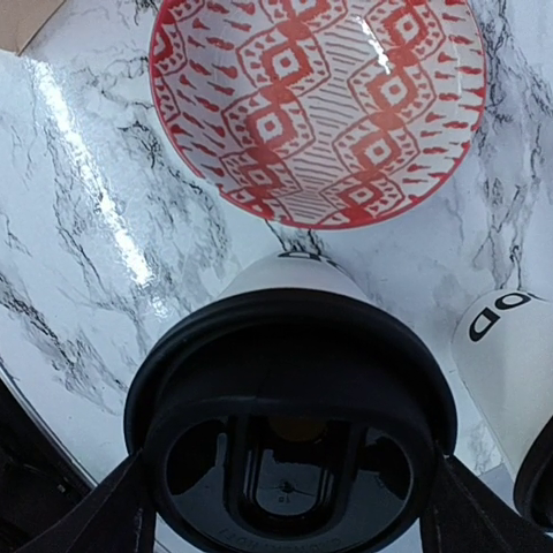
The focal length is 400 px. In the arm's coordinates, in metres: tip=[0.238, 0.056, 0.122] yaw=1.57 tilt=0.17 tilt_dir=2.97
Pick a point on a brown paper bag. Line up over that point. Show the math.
Brown paper bag: pixel (1, 23)
Where the gripper would land: (287, 475)
Gap right in the picture ≈ -0.126 m
Gap up in the picture ≈ 0.153 m
Picture right, in the arm's axes = (cos(yaw), sin(yaw)) = (cos(1.57), sin(1.57)) = (0.001, 1.000)
Picture up, in the arm's axes = (-sin(yaw), cos(yaw)) = (-1.000, 0.001)
Move = gap right × picture right + gap up × picture up = -0.126 × (0.001, 1.000) + 0.153 × (-1.000, 0.001) = (-0.153, -0.126) m
Target = tip + move = (0.238, 0.056) + (-0.153, -0.126) = (0.085, -0.070) m
Length of the move = √((-0.153)² + (-0.126)²) = 0.198 m
Already lined up (within 0.02 m)? 0.198 ≥ 0.02, so no
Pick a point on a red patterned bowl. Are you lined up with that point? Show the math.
Red patterned bowl: pixel (327, 114)
Where the gripper would land: (287, 475)
Gap right in the picture ≈ 0.023 m
Gap up in the picture ≈ 0.096 m
Picture right, in the arm's axes = (cos(yaw), sin(yaw)) = (cos(1.57), sin(1.57)) = (0.001, 1.000)
Picture up, in the arm's axes = (-sin(yaw), cos(yaw)) = (-1.000, 0.001)
Move = gap right × picture right + gap up × picture up = 0.023 × (0.001, 1.000) + 0.096 × (-1.000, 0.001) = (-0.096, 0.023) m
Target = tip + move = (0.238, 0.056) + (-0.096, 0.023) = (0.142, 0.079) m
Length of the move = √((-0.096)² + 0.023²) = 0.099 m
Lined up (within 0.02 m)? 0.099 ≥ 0.02, so no
